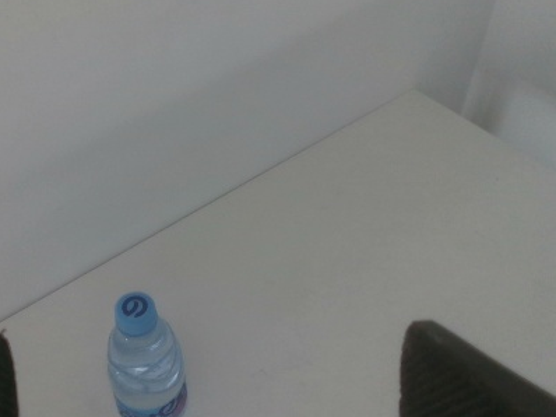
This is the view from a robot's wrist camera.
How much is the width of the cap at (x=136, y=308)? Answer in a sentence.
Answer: The real width of the cap at (x=136, y=308) is roughly 3.1cm.
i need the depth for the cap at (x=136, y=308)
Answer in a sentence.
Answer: Along the camera's viewing axis, the cap at (x=136, y=308) is 48.9cm out.
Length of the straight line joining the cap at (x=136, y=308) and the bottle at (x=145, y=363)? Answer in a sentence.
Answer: In the real scene, the cap at (x=136, y=308) and the bottle at (x=145, y=363) are separated by 4.7cm, point to point.
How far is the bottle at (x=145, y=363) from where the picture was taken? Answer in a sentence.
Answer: The bottle at (x=145, y=363) sits 50.0cm from the camera.
